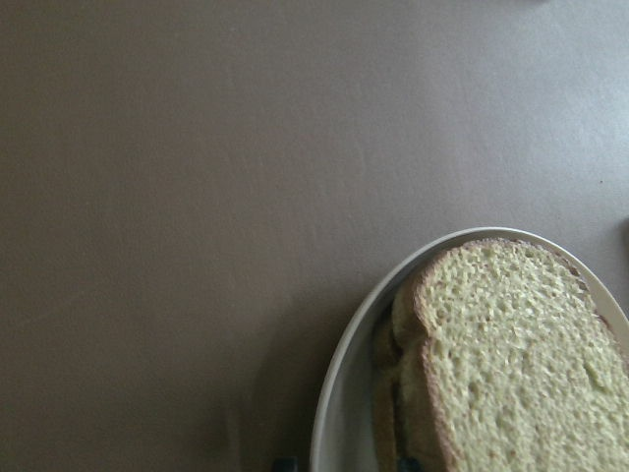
Let me check the distance from pixel (136, 185) to pixel (6, 442). Report lengths in cm.
=> 9.6 cm.
What is the direct line distance between pixel (544, 342) and pixel (457, 441) in cm?
=> 6.0 cm.
If I'm looking through this camera, how far away is pixel (457, 441) in cm?
=> 15.3 cm.
does pixel (276, 277) exceed 9 cm in distance from the camera
=> Yes.
